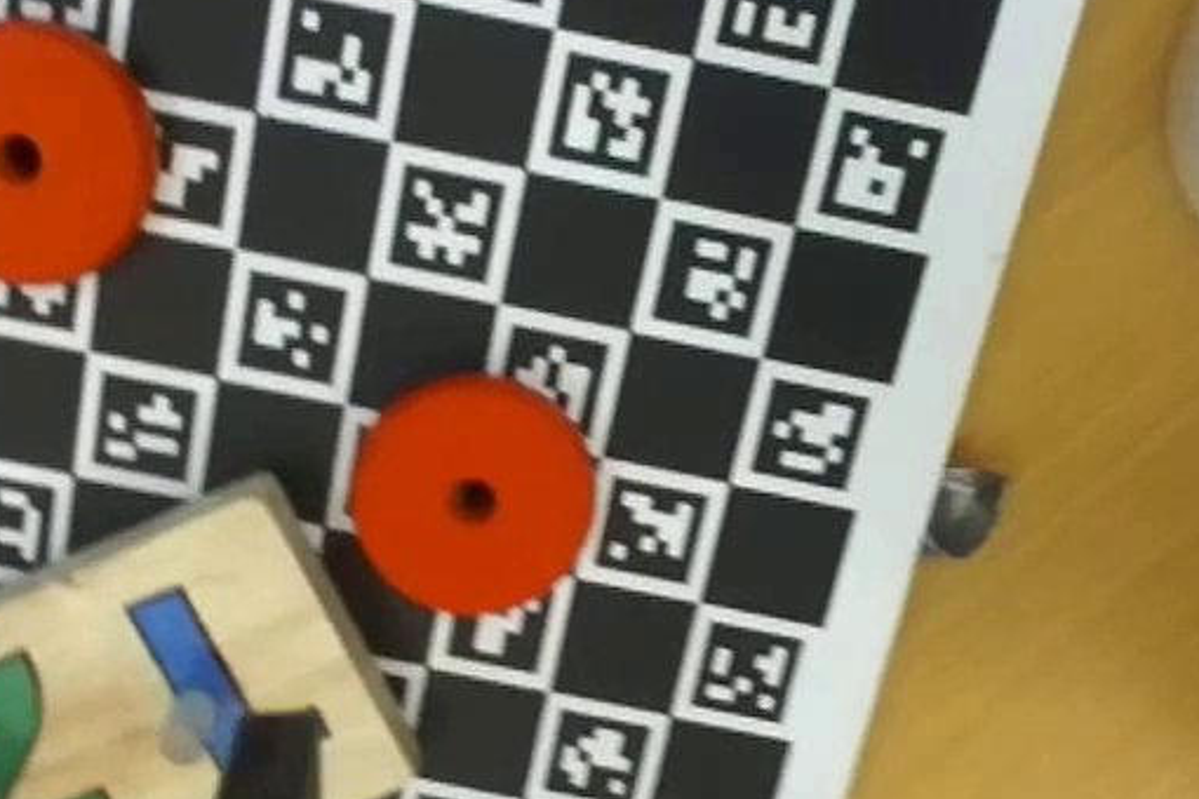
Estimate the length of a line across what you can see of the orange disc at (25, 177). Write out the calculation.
Actual span ≈ 3.6 cm
Edge pixels: (25, 22), (25, 283)
Apparent span = 283 - 22 = 261 px
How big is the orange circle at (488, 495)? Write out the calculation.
Actual span ≈ 3.6 cm
Edge pixels: (351, 495), (591, 495)
Apparent span = 591 - 351 = 240 px
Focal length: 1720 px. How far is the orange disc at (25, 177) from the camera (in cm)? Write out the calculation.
Distance from the camera = focal length · actual span / apparent span = 1720 · 3.6 / 261 = 23.7 cm
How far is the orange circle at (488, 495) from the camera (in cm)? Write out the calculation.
Distance from the camera = focal length · actual span / apparent span = 1720 · 3.6 / 240 = 25.8 cm
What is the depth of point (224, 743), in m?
0.27
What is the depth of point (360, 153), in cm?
25.0
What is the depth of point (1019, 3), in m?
0.24
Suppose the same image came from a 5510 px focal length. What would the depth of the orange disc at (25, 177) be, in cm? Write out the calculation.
Distance from the camera = focal length · actual span / apparent span = 5510 · 3.6 / 261 = 76.0 cm
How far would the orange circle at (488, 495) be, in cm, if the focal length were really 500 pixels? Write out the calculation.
Distance from the camera = focal length · actual span / apparent span = 500 · 3.6 / 240 = 7.5 cm
